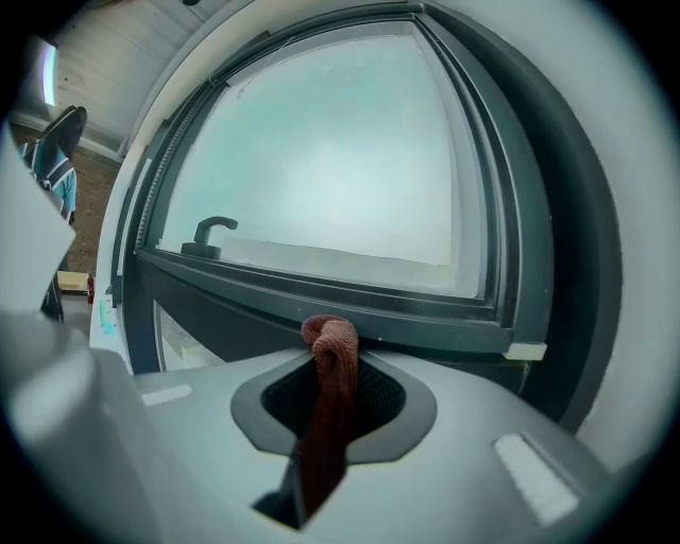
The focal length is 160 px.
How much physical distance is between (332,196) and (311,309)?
0.511ft

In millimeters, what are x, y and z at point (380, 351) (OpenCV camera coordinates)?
(24, 49, 87)

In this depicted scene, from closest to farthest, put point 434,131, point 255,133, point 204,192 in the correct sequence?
point 434,131 → point 255,133 → point 204,192

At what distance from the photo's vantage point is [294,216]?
0.21m

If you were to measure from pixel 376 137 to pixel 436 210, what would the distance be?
136 millimetres

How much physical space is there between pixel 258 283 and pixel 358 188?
0.16 meters

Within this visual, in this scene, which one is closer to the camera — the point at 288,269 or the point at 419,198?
the point at 419,198

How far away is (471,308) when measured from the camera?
91mm

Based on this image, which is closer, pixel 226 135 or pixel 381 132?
pixel 381 132

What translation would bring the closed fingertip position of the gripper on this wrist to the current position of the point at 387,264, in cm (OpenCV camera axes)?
(5.8, -5.7, 6.6)

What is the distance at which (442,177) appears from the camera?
16.1 cm

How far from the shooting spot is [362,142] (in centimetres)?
19.4

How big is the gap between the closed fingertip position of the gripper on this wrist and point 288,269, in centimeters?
12.6

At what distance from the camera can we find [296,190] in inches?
8.41

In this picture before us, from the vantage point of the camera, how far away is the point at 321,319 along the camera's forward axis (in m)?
0.10

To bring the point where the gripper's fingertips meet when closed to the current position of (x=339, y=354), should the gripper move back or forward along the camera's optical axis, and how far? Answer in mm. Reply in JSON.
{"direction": "back", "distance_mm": 26}

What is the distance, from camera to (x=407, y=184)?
173 mm

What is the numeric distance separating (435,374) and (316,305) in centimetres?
7.5

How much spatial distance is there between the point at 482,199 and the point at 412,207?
7.7cm

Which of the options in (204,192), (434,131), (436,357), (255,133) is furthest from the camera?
(204,192)

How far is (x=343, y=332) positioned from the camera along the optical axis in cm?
9.1

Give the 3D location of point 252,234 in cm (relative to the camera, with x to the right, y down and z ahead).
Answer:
(-13.7, -5.2, 22.8)

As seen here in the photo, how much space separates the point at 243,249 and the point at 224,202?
0.410ft

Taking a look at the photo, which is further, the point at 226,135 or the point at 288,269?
the point at 226,135

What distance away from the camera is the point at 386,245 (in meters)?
0.17

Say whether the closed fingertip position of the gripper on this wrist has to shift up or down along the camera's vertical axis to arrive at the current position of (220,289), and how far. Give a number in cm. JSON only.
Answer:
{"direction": "up", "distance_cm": 3.3}

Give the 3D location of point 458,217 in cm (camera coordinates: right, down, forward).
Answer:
(12.8, -5.5, 14.8)
